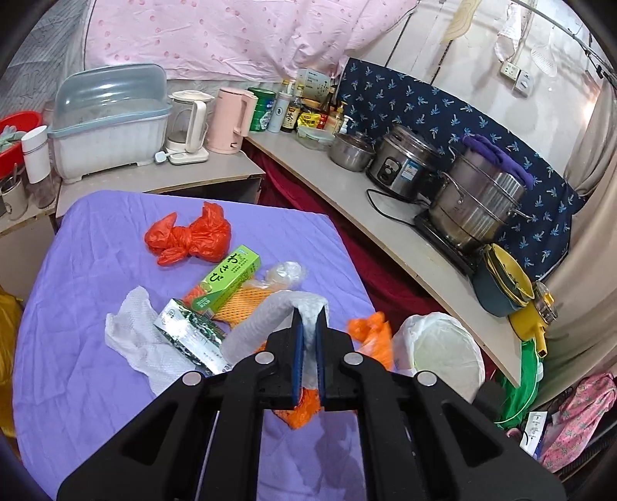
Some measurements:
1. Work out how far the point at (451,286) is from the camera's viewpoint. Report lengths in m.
Roughly 0.589 meters from the viewpoint.
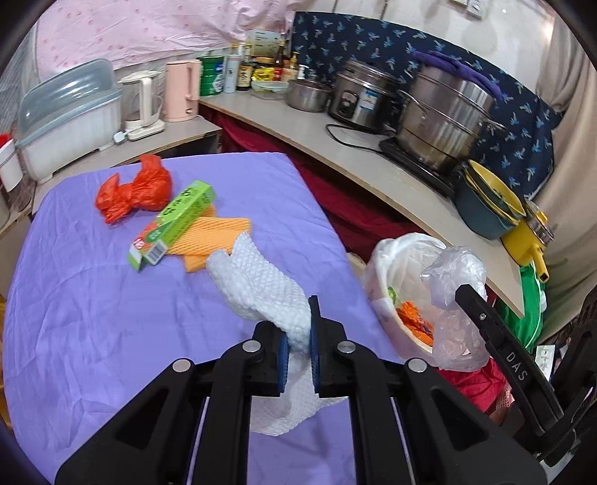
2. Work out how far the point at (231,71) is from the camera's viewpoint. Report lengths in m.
Roughly 0.776 meters from the viewpoint.
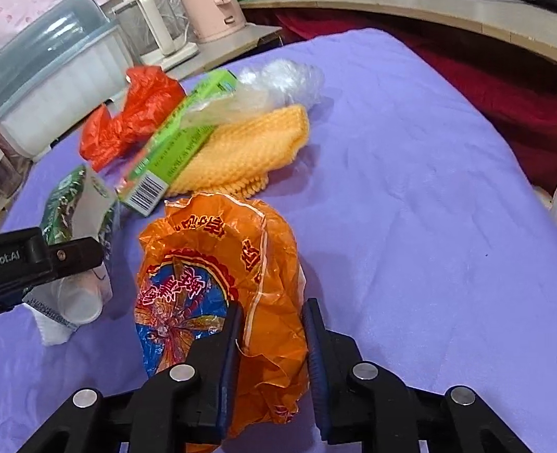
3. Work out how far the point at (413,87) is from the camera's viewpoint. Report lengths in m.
Roughly 0.289 meters from the viewpoint.
